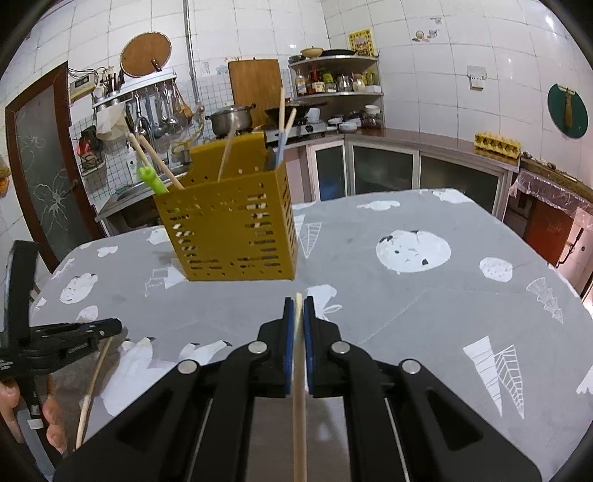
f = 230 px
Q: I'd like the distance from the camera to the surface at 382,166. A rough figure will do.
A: ~130 centimeters
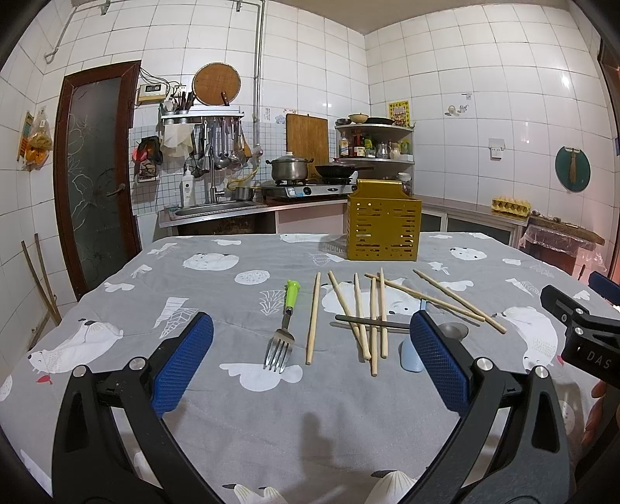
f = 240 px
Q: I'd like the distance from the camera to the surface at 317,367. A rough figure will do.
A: ~21 centimeters
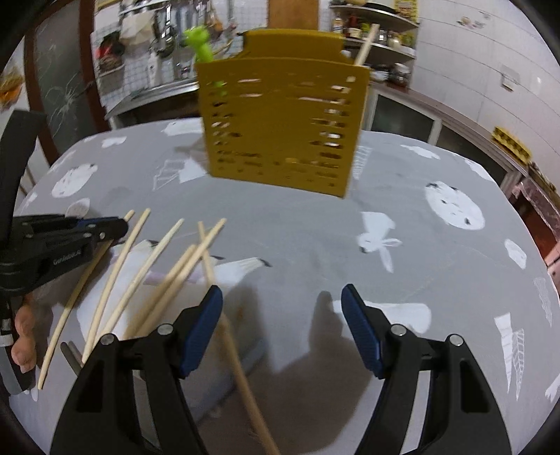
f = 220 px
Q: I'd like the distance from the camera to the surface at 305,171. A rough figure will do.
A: ~21 centimeters
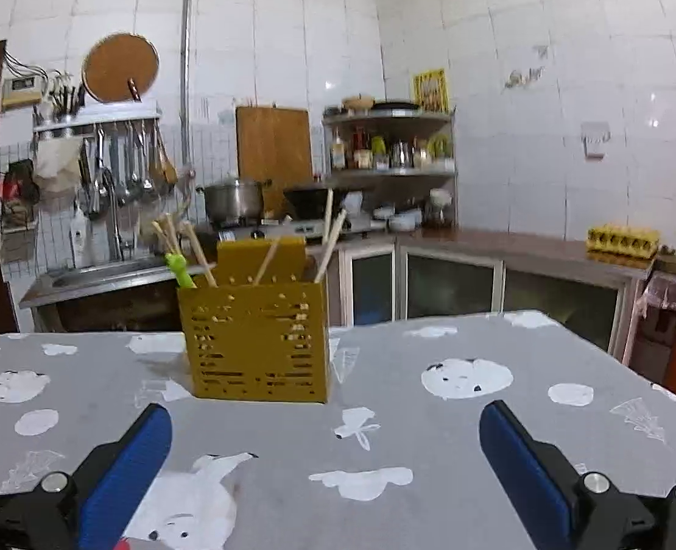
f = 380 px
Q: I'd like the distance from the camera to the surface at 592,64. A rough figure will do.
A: ~125 centimeters
